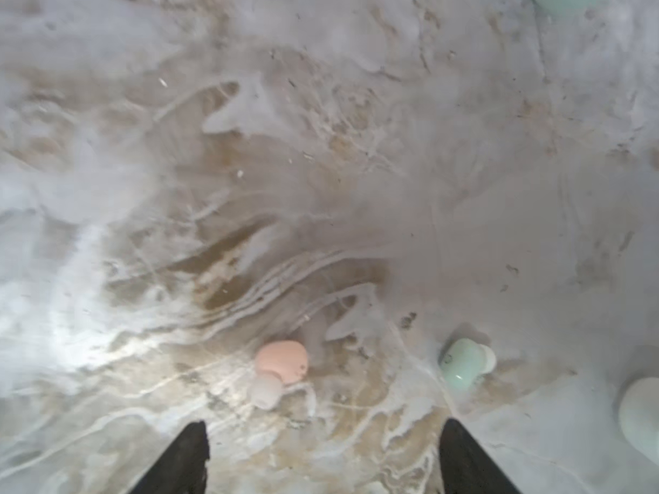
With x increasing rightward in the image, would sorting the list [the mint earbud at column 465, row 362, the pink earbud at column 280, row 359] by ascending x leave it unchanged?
no
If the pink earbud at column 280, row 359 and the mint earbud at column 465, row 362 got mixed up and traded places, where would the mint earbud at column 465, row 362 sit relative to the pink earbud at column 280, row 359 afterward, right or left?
left
